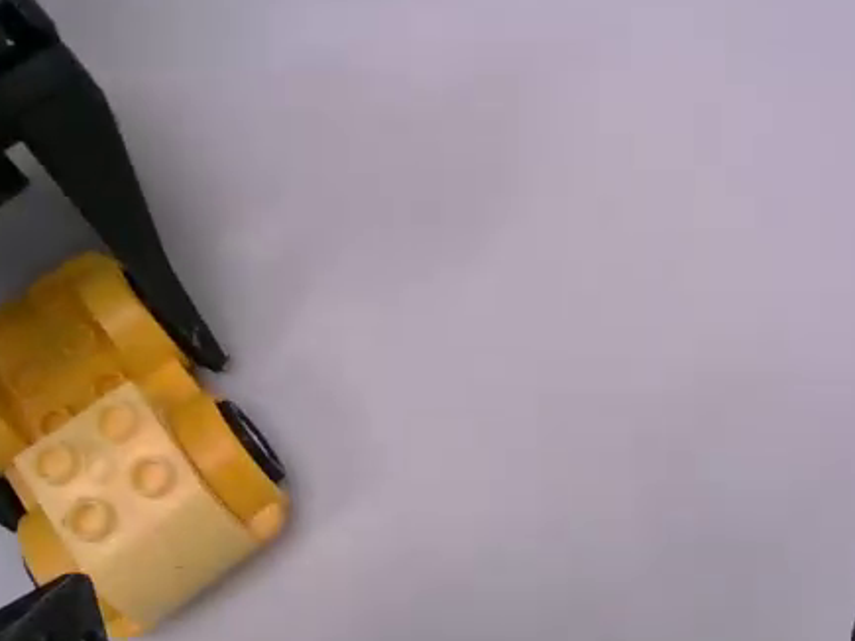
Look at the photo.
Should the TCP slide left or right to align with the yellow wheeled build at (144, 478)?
left
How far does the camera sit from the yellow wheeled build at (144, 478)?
17.7 centimetres
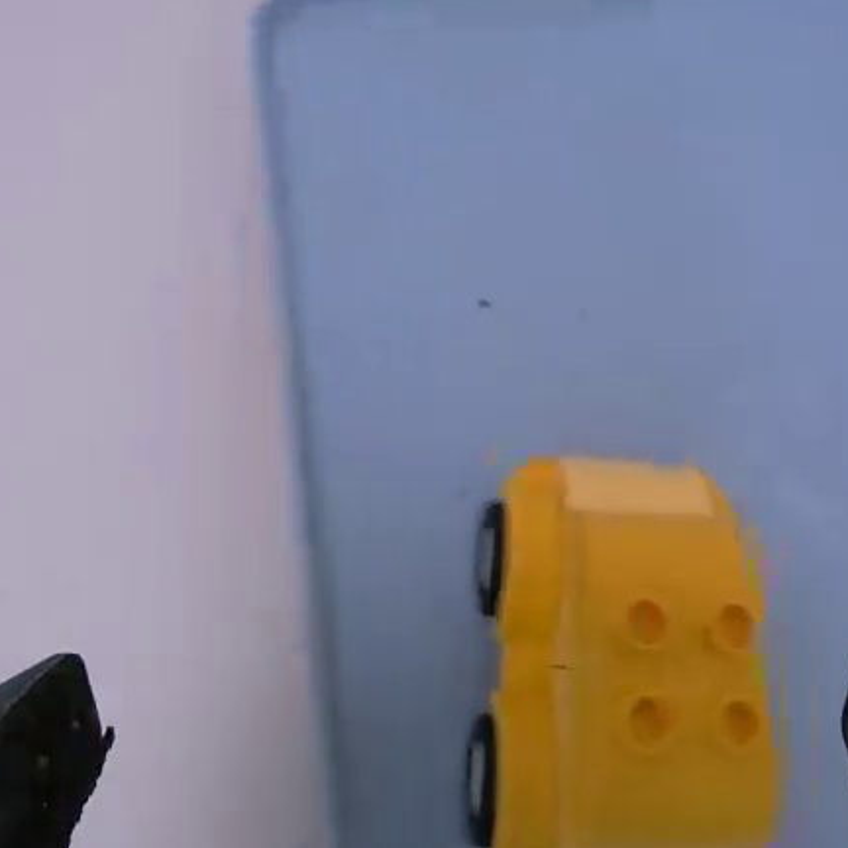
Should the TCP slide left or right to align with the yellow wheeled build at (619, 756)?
right
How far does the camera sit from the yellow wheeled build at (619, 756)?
12.8 centimetres
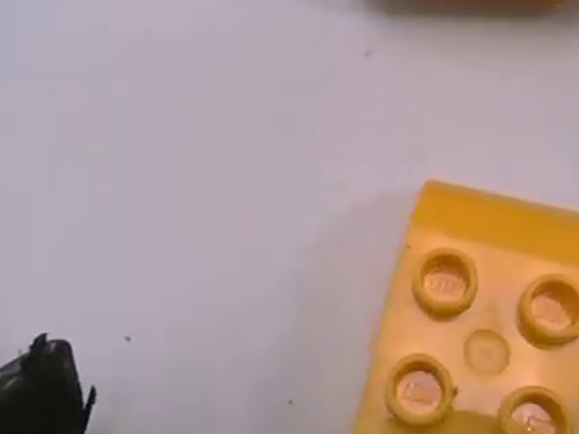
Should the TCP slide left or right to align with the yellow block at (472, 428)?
right
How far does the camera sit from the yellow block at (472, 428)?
8.7 centimetres
